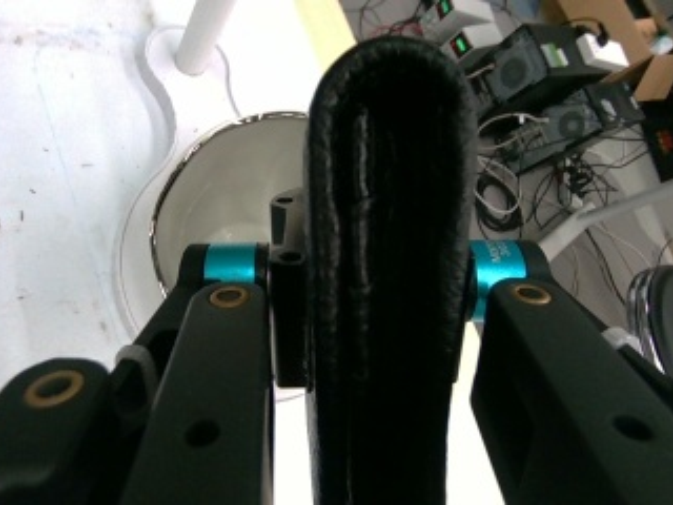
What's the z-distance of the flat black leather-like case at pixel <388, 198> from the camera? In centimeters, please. About 7.3 cm from the camera.
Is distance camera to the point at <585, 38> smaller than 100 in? yes
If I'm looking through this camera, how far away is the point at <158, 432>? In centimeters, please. Its depth is about 5.0 cm.
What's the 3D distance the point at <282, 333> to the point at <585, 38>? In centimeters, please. Somewhere around 161.2 cm.
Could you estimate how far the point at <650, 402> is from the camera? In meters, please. 0.056 m.
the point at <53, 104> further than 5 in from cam yes
